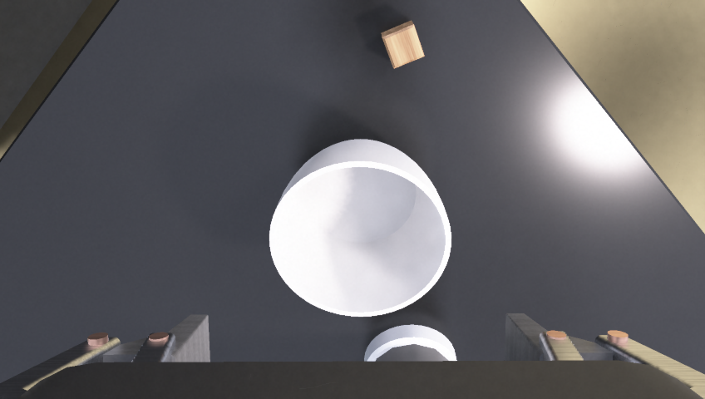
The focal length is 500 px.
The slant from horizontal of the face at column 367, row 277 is 81 degrees.
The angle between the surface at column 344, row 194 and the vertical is 90 degrees.
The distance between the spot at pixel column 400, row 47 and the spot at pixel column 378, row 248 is 164 millimetres.
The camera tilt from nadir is 27 degrees.
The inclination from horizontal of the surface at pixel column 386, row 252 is 74 degrees.
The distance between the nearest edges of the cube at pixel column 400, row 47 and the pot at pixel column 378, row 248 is 52 millimetres.
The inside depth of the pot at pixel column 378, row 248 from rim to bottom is 75 millimetres.
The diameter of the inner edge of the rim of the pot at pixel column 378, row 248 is 115 millimetres.
